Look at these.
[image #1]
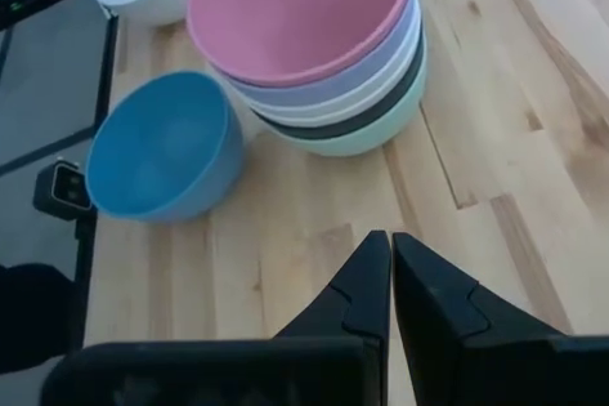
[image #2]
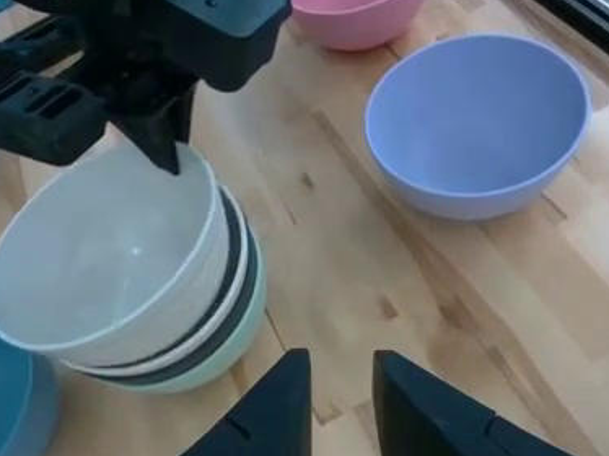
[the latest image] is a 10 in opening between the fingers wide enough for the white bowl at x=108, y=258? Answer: Yes.
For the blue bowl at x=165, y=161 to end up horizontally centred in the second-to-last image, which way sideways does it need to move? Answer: Right.
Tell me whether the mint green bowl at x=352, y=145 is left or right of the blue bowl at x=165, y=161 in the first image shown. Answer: Right.
